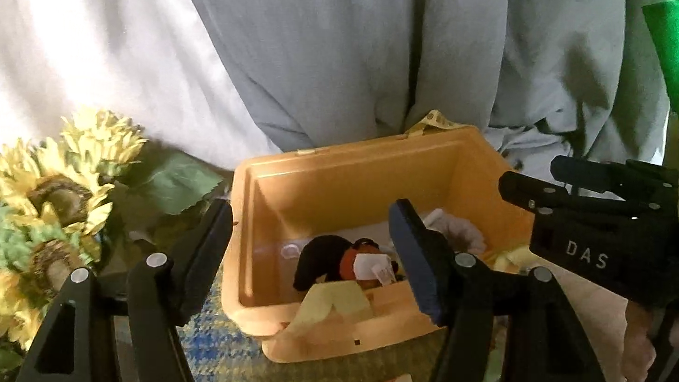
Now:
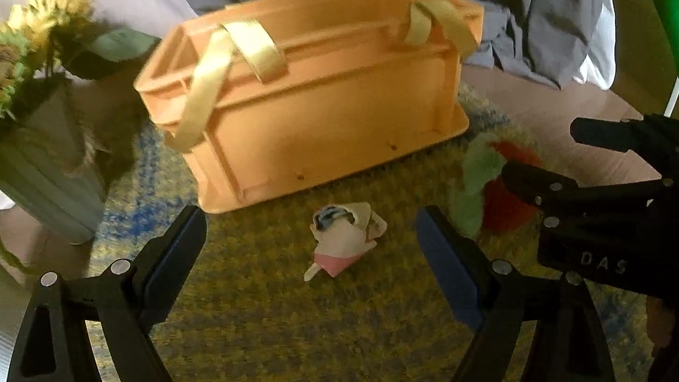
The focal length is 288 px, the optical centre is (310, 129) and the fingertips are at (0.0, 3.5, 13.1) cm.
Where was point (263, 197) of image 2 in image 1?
[321, 355]
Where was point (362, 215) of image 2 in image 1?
out of view
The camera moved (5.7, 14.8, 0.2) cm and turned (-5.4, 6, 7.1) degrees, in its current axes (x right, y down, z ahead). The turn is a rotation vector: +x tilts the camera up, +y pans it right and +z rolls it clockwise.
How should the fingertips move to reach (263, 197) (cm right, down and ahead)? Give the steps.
Match in image 1: (321, 355)
Lens distortion: too large to triangulate
Depth by eye ≈ 24.8 cm
Right of the camera ≈ -4.2 cm
Down from the camera ≈ 6.0 cm
From the fingertips = (right, down, depth) − fingertips = (-4.2, 6.0, 24.8) − (0.0, 3.5, 13.1) = (-4.2, 2.5, 11.7) cm
If I closed now, would that point be between the fingertips? no
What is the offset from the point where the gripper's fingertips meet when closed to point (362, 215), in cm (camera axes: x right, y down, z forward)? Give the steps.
Match in image 1: out of view, so can't triangulate
Depth by eye ≈ 20.0 cm
Right of the camera ≈ 3.8 cm
Down from the camera ≈ 6.3 cm
From the fingertips = (right, down, depth) − fingertips = (3.8, 6.3, 20.0) − (0.0, 3.5, 13.1) = (3.8, 2.8, 6.9) cm
If I closed now, would that point be between the fingertips? no
